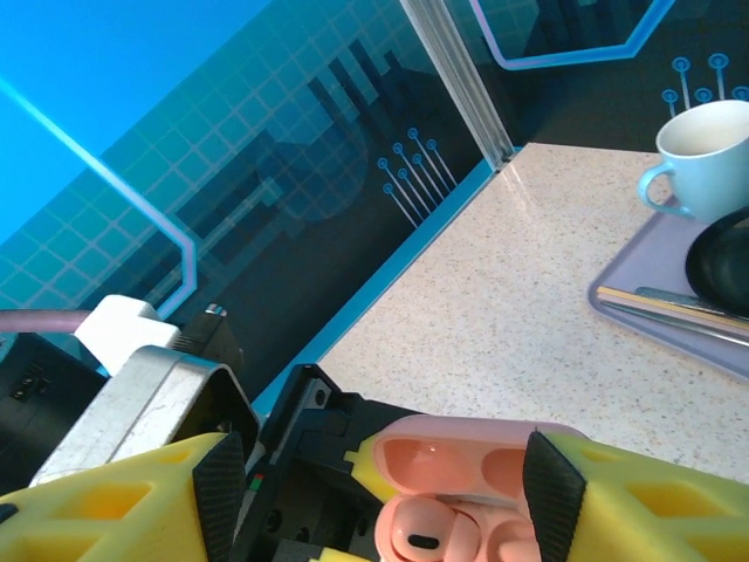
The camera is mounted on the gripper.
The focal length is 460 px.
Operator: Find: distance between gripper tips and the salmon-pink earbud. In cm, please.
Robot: Around 4.2 cm.
